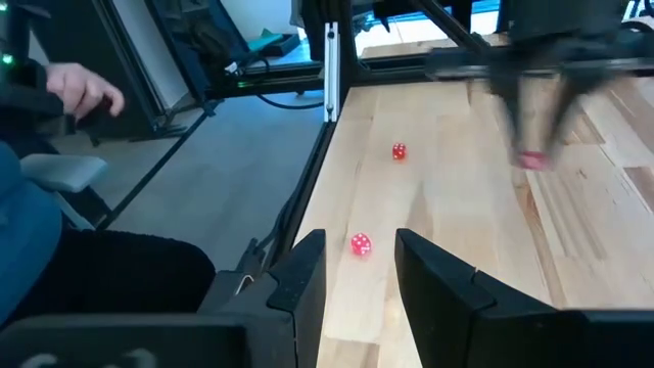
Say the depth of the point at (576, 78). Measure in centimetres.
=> 23.8 cm
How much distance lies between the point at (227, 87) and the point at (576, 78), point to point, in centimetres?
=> 54.6 cm
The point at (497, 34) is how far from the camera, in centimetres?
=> 62.0 cm
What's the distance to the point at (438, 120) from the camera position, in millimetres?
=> 446 mm
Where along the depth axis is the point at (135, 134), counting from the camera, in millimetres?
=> 2414 mm
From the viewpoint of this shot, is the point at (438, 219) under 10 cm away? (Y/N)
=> N
